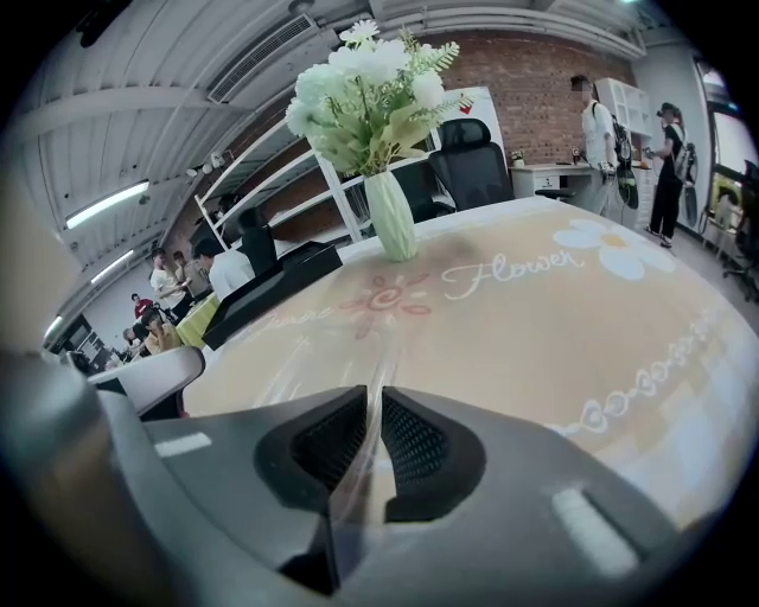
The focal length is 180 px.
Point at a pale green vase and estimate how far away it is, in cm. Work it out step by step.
Pixel: (390, 216)
Opposite edges: (377, 173), (406, 260)
Apparent size = sqrt((406 - 377)**2 + (260 - 173)**2) = 92 px
Actual size ~ 12.4 cm
Distance from the camera = focal length * actual size / apparent size = 180 * 12.4 / 92 = 24.3 cm
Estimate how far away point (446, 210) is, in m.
1.063
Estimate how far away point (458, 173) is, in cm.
84.9
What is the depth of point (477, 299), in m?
0.151
